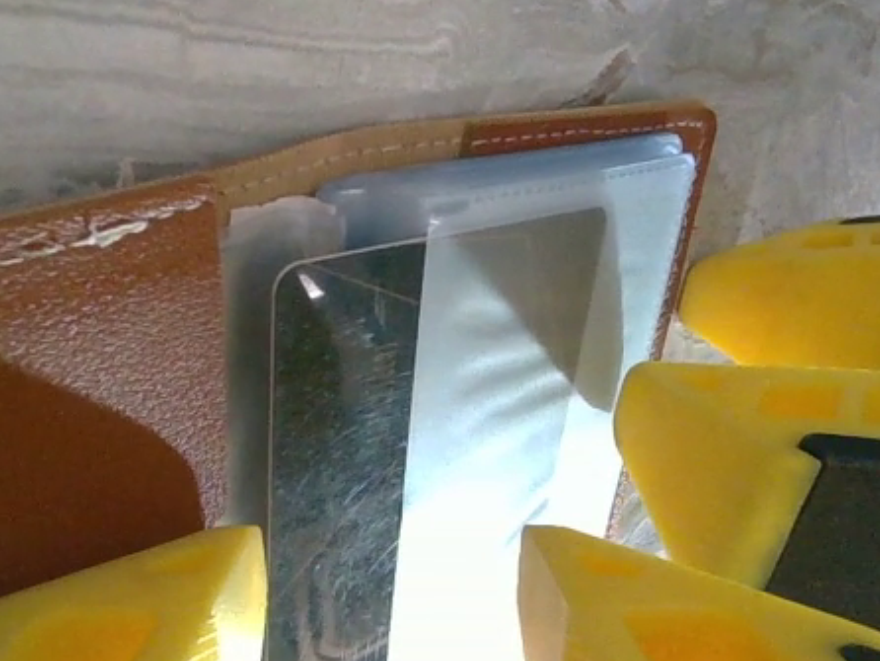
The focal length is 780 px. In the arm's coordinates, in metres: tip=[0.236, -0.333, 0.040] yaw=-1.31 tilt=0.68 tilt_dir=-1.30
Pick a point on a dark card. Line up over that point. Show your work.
Dark card: at (342, 474)
Going straight down, the gripper lands at: (340, 520)
Offset right in the image ~ 0.001 m
Offset up in the image ~ 0.007 m
Image right, in the arm's axes = (cos(yaw), sin(yaw)) = (cos(-1.31), sin(-1.31)) = (0.258, -0.966)
Image up, in the arm's axes = (-sin(yaw), cos(yaw)) = (0.966, 0.258)
Move = offset right * image right + offset up * image up = 0.001 * (0.258, -0.966) + 0.007 * (0.966, 0.258) = (0.007, 0.001) m
Target = tip + move = (0.236, -0.333) + (0.007, 0.001) = (0.243, -0.332) m
Length of the move = sqrt(0.007**2 + 0.001**2) = 0.007 m
Already lined up (within 0.02 m)? 0.007 < 0.02, so yes
